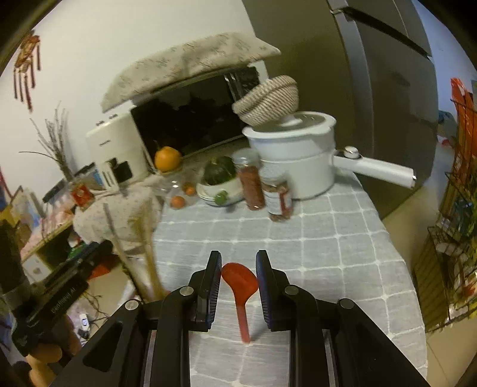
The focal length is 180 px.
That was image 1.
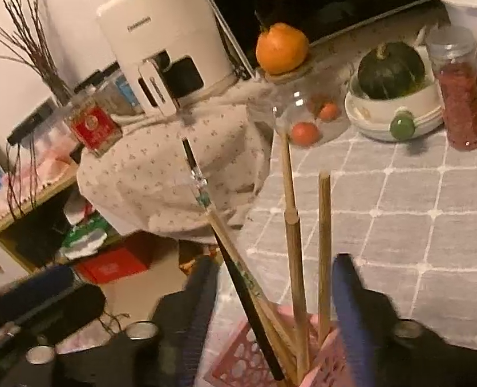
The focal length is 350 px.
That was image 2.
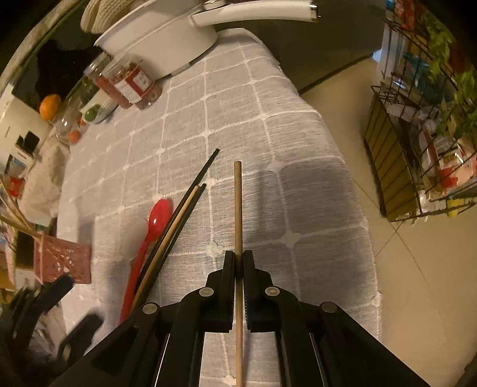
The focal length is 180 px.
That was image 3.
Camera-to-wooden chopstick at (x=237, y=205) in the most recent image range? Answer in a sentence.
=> The photo places the wooden chopstick at (x=237, y=205) in the most recent image at a depth of 12.8cm.
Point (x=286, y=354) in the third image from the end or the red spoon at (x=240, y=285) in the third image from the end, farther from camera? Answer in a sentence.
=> Between point (x=286, y=354) in the third image from the end and the red spoon at (x=240, y=285) in the third image from the end, the more distant from the lens is point (x=286, y=354) in the third image from the end.
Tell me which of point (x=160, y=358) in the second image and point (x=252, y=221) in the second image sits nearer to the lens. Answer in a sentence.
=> In the depth comparison of point (x=160, y=358) in the second image and point (x=252, y=221) in the second image, the closer one is point (x=160, y=358) in the second image.
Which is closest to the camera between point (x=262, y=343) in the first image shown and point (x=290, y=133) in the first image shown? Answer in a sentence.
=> Between point (x=262, y=343) in the first image shown and point (x=290, y=133) in the first image shown, the lens is nearest to point (x=262, y=343) in the first image shown.
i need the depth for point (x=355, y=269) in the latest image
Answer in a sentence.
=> The distance between the camera and point (x=355, y=269) in the latest image comes out to 12.5cm.
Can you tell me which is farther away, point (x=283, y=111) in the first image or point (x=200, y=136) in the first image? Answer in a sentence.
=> Comparing point (x=200, y=136) in the first image and point (x=283, y=111) in the first image, the more distant object is point (x=200, y=136) in the first image.
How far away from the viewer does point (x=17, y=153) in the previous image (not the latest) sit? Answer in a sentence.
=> Looking through the camera, point (x=17, y=153) in the previous image (not the latest) is about 101.5cm away.
